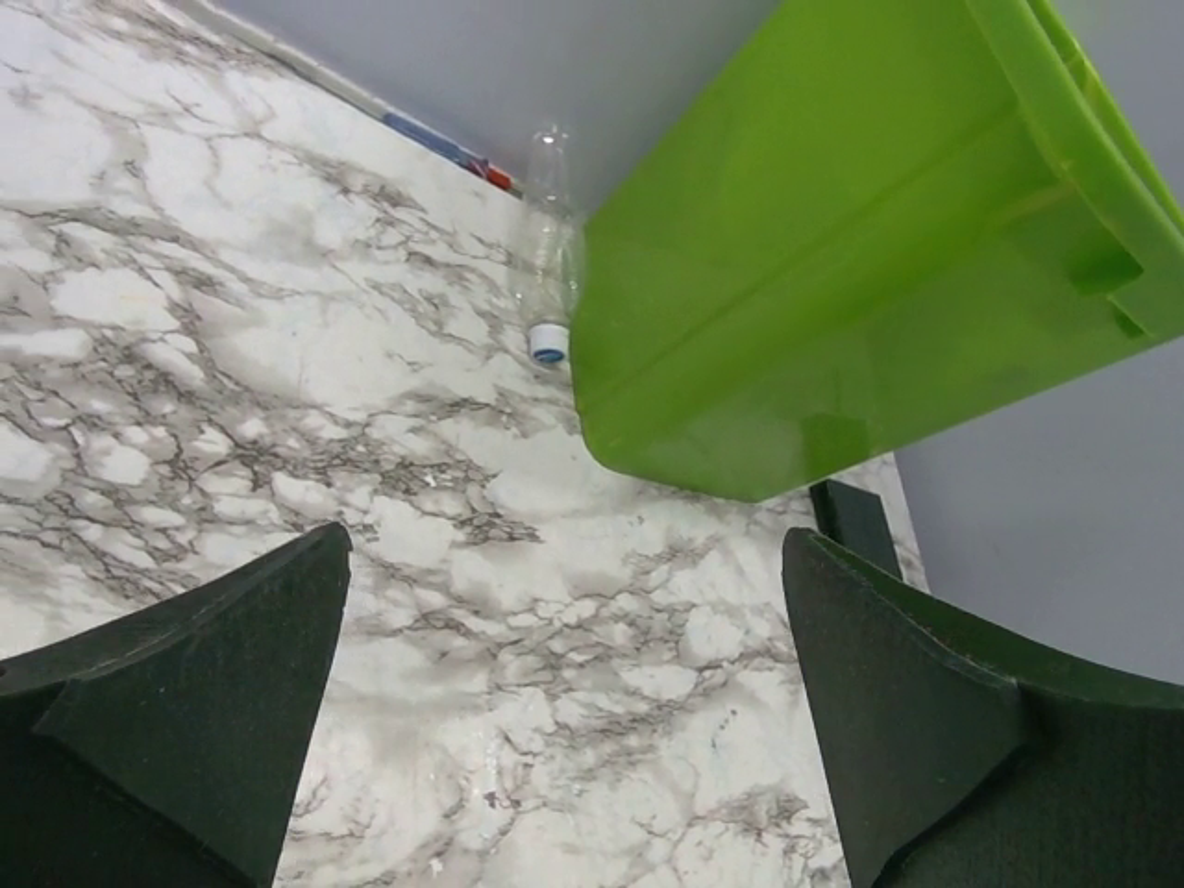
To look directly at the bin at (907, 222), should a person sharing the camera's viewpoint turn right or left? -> Right.
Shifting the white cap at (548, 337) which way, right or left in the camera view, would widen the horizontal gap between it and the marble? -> Right.
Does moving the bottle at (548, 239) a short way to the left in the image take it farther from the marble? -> No.
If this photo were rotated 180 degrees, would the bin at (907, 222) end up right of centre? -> No.
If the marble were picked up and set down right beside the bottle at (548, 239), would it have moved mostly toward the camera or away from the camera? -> Away from the camera.
